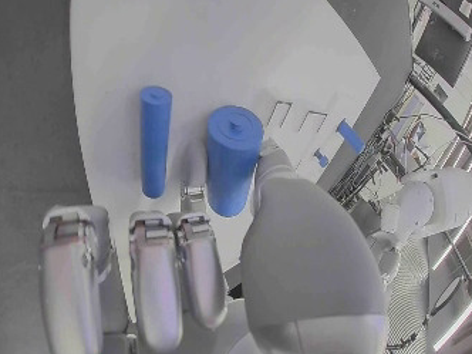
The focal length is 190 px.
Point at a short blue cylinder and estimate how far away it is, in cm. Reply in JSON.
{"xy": [155, 101], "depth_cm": 7.5}
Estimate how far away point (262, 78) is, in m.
0.116
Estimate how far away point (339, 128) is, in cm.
23.9
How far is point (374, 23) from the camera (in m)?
0.155
